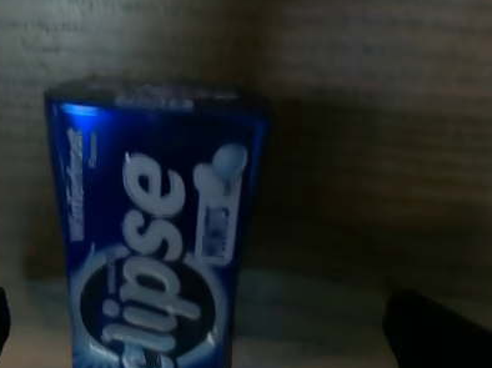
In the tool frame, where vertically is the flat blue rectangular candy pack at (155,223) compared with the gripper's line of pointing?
up by 3 centimeters
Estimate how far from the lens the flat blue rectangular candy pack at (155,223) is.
7 centimeters
